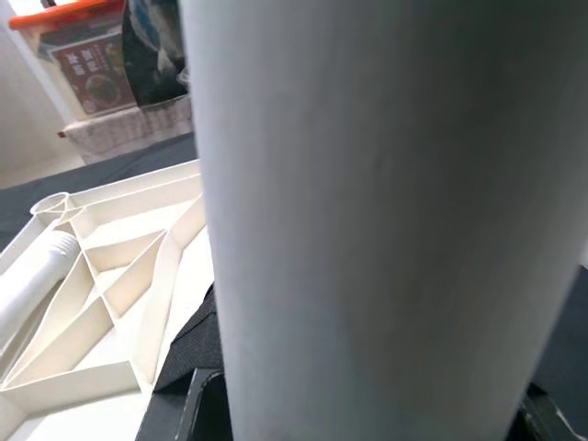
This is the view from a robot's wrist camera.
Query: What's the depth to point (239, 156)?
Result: approximately 2.1 inches
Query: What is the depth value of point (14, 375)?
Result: approximately 10.5 inches
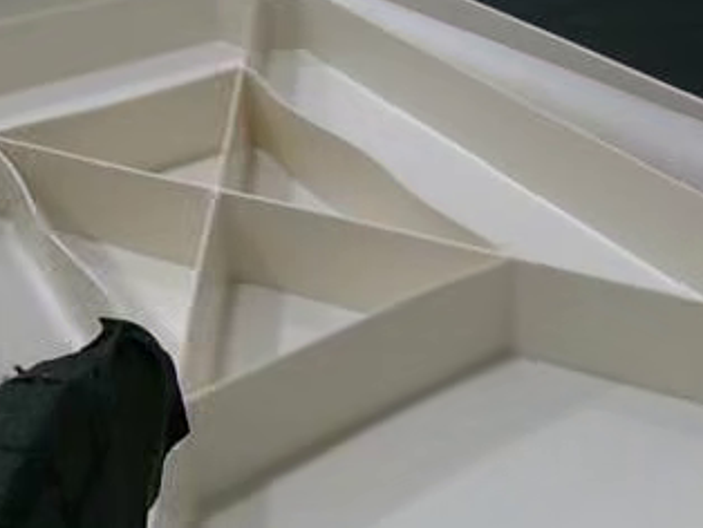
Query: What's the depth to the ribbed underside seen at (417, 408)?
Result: approximately 9.6 inches
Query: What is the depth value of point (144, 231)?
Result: approximately 11.9 inches
